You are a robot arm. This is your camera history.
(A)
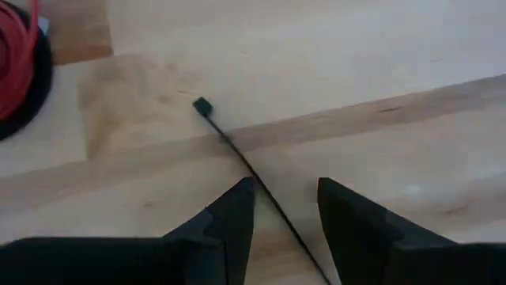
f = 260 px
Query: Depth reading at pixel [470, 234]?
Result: around 4.7 inches
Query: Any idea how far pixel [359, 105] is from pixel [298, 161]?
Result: around 1.6 inches
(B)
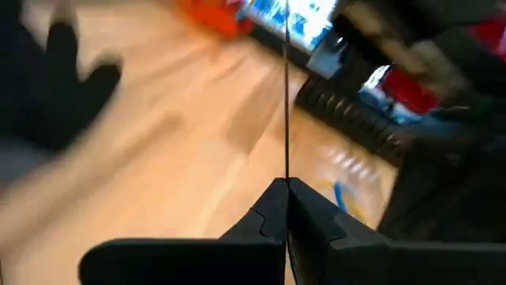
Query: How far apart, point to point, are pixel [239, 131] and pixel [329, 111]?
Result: around 6.4 inches
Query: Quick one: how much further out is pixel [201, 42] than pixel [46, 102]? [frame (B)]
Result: around 8.6 inches
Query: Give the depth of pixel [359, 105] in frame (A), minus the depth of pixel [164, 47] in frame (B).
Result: -8.1 inches
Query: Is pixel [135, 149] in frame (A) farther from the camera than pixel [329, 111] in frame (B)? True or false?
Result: false
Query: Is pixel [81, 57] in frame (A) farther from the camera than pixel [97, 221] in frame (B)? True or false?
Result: false
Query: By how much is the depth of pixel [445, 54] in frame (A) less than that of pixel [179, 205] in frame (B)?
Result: 2.4 inches
